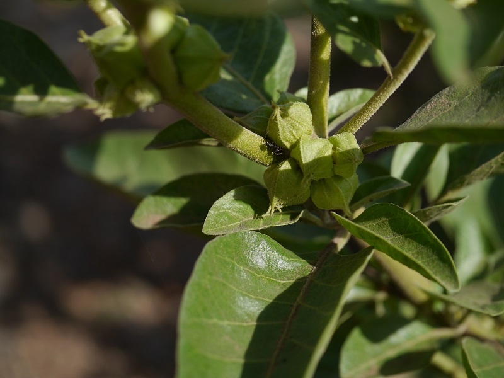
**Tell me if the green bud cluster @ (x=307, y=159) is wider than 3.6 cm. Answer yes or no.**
No

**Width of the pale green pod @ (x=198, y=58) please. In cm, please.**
1.2 cm wide.

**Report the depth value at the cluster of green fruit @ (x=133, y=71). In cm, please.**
Around 14.5 cm.

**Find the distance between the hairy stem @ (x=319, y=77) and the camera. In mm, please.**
Roughly 178 mm from the viewpoint.

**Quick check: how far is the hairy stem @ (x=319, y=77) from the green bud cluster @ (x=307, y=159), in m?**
About 0.023 m.

